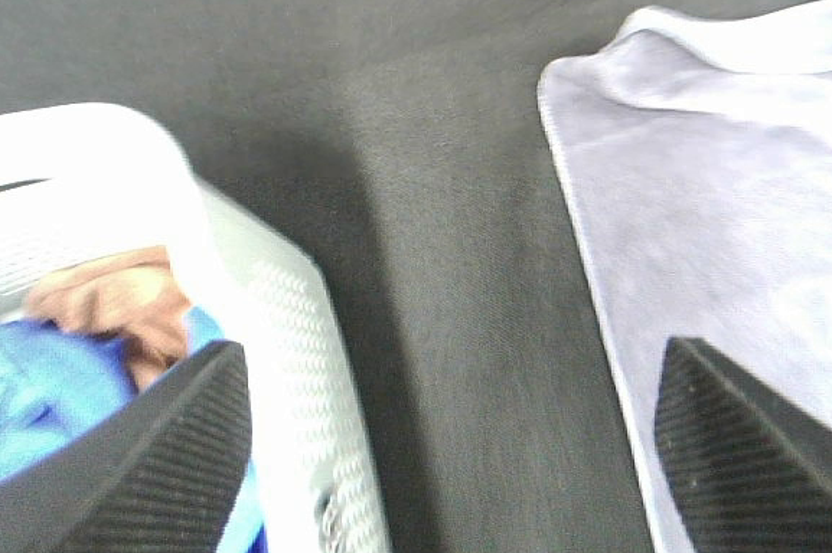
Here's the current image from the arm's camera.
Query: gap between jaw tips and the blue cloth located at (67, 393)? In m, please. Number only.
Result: 0.312
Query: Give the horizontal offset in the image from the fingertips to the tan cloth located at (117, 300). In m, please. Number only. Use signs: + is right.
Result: -0.185
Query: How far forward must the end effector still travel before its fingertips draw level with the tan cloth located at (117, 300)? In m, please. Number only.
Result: 0.259
